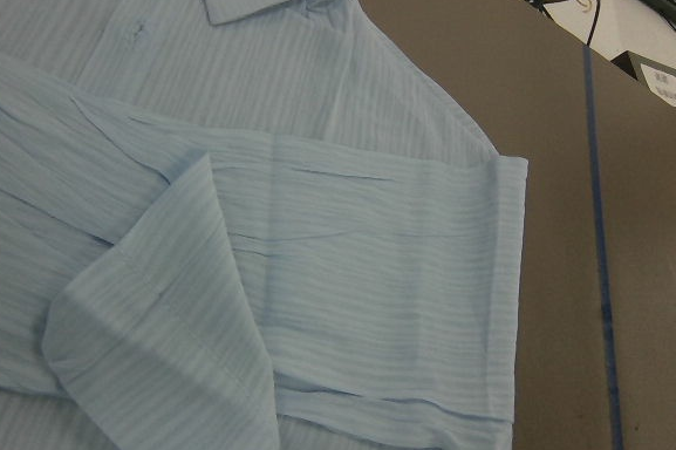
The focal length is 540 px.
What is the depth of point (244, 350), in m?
0.237
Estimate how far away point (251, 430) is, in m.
0.234
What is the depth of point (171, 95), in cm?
27.8
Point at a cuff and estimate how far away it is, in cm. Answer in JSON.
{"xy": [154, 346], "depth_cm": 22.3}
